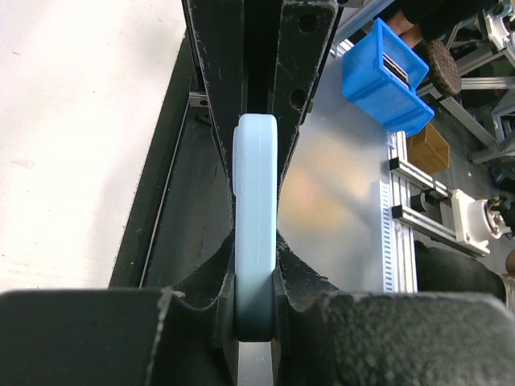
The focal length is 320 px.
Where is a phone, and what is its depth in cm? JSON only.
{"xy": [256, 218], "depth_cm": 9.5}
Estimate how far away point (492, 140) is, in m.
3.642
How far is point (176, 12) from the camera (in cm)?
50.6
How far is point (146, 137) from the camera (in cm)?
42.1
